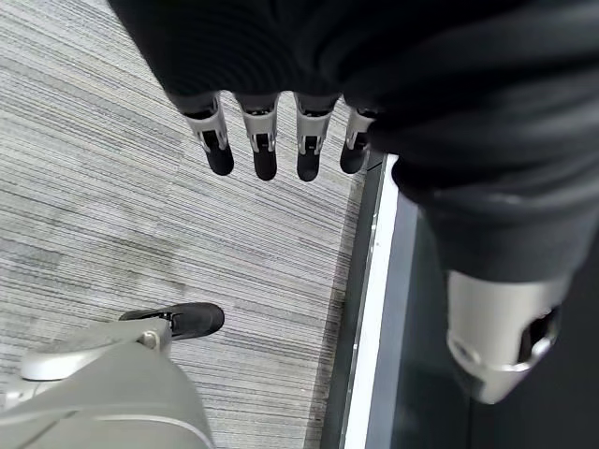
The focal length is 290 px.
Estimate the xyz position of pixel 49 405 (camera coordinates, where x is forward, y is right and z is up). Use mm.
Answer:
(123, -107, -69)

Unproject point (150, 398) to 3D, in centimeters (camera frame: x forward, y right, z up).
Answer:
(14.5, -7.6, -7.7)

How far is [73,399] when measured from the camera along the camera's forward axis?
0.436ft

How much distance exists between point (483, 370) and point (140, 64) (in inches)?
31.29

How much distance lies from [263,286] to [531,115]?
0.65 meters

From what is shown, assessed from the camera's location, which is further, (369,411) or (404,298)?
(404,298)

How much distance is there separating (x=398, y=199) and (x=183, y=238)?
0.48 m

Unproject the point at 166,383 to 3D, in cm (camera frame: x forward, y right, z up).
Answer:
(17.2, -8.1, -8.3)

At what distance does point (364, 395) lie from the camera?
1.832 ft

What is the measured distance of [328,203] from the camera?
776mm

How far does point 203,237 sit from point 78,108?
33.8 cm

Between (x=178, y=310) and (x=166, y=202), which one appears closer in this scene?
(x=178, y=310)

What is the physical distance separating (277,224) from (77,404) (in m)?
0.59

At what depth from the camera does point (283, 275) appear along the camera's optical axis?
69.2cm

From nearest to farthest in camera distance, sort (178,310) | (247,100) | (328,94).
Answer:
1. (328,94)
2. (247,100)
3. (178,310)

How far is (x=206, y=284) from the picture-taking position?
2.023ft

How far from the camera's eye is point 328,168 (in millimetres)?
793

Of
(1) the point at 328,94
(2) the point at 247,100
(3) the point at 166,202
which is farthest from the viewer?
(3) the point at 166,202

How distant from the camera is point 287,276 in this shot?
69.6cm

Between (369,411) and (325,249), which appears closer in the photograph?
(369,411)

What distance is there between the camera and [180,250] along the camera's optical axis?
1.989ft

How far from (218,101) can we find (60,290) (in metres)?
0.58

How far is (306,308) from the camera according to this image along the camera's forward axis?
0.70 metres
